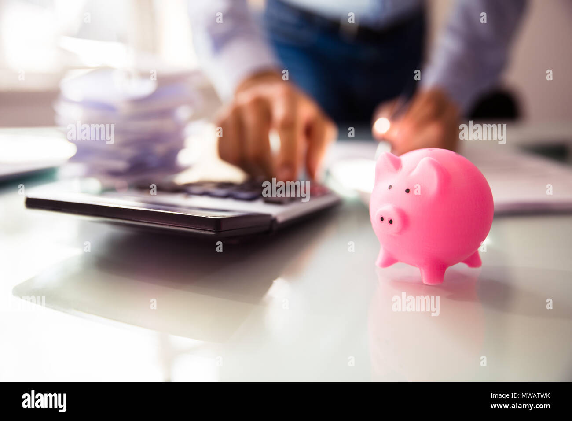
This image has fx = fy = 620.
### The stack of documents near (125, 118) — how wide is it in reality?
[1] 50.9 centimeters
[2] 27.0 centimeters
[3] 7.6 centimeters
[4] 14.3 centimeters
4

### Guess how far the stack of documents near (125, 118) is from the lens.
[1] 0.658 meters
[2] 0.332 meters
1

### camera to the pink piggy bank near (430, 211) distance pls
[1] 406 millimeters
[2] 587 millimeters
1

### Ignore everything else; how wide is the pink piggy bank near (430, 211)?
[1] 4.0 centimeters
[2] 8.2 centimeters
2

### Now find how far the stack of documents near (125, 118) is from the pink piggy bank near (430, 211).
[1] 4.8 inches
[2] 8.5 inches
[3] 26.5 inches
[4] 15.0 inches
4

